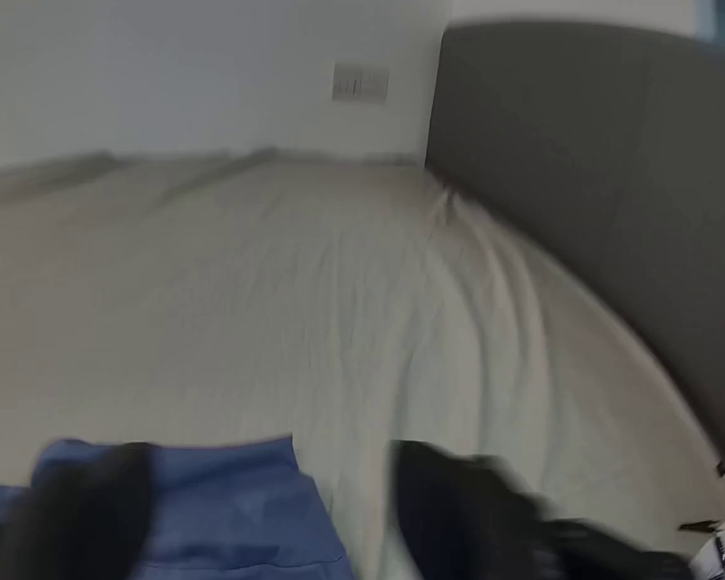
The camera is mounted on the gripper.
Prompt: Using depth, how far is the surface at (x=248, y=467) from the surface at (x=406, y=103)?
Response: 114.0 centimetres

Prompt: The surface at (x=523, y=136) — depth?
Response: 71.2 centimetres

Prompt: Tell me the distance between the surface at (x=351, y=411) and the surface at (x=62, y=131).
Response: 118.5 centimetres

Prompt: So how far is the surface at (x=286, y=30) from the surface at (x=446, y=160)?
Response: 61.0 centimetres

Prompt: What's the camera's distance to the surface at (x=446, y=160)?
Response: 103.2 centimetres

